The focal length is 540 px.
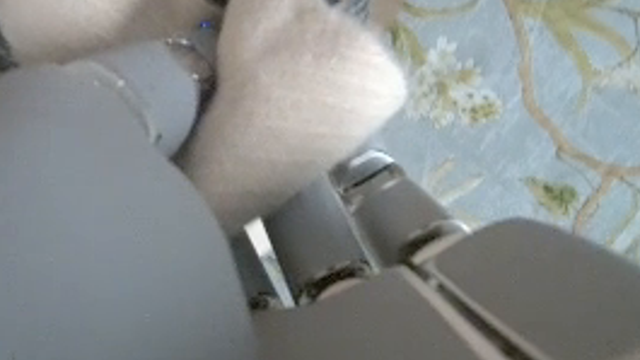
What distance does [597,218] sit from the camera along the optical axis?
0.523m

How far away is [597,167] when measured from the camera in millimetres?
522

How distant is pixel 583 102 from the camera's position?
524 millimetres

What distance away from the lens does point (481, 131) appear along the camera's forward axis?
542 millimetres

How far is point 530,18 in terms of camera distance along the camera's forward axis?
53.0cm

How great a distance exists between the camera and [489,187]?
54.2cm
